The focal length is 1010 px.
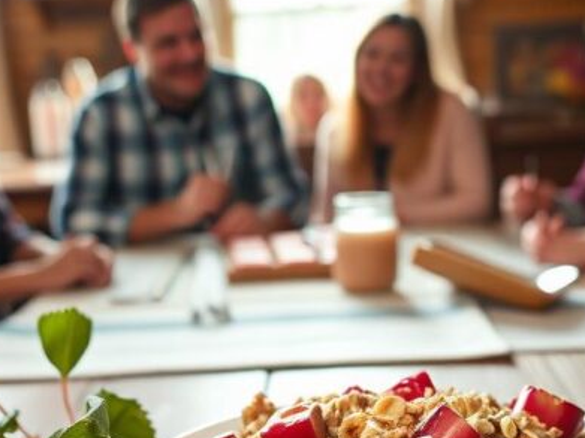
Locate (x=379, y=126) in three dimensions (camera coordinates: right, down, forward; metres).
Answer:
(0.23, -0.25, 2.70)

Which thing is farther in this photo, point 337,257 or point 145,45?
point 145,45

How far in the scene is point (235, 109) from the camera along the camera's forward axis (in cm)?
253

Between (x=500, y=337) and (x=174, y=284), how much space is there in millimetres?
594

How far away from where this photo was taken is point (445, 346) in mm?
1169

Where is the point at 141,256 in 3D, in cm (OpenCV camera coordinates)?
(-29, 7, 190)

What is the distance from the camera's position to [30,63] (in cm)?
456

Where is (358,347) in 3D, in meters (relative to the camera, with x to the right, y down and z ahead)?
(0.08, 0.15, 1.18)

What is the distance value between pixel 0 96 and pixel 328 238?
294 centimetres

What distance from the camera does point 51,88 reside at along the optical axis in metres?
4.31

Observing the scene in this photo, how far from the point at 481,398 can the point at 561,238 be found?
109 centimetres

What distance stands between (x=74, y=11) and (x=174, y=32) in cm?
233

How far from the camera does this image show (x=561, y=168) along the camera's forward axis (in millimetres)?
3994

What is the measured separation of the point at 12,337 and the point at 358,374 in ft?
1.56

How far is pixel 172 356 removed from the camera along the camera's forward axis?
1.16m

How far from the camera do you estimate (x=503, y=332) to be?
1.23m

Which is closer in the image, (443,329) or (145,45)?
(443,329)

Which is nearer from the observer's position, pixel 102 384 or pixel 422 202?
pixel 102 384

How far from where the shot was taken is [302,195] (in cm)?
255

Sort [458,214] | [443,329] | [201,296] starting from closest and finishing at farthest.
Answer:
[443,329]
[201,296]
[458,214]

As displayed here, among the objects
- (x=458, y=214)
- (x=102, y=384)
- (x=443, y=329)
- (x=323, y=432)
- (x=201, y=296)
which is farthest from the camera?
(x=458, y=214)

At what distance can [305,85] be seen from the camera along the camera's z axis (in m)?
3.67

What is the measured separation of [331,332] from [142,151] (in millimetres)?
1299
